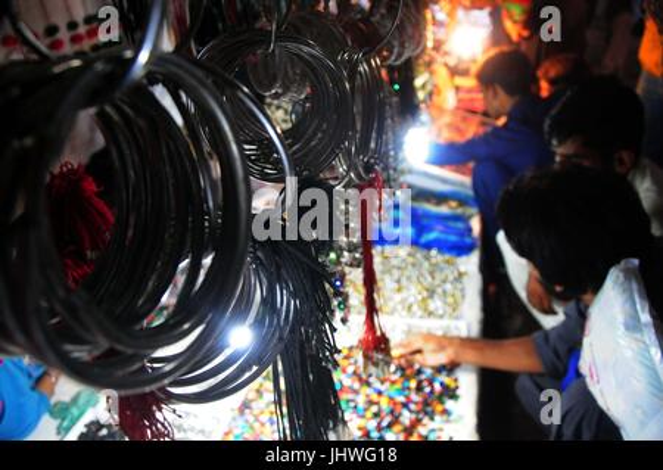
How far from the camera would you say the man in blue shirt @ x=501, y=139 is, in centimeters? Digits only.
303.6
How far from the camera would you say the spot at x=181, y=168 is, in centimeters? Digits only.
114.0
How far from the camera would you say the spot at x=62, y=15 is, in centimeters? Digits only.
218.3
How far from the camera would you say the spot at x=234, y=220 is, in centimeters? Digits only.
105.9
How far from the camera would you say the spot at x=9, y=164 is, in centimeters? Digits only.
92.1
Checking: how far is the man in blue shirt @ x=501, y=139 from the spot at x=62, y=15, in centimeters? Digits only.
167.5
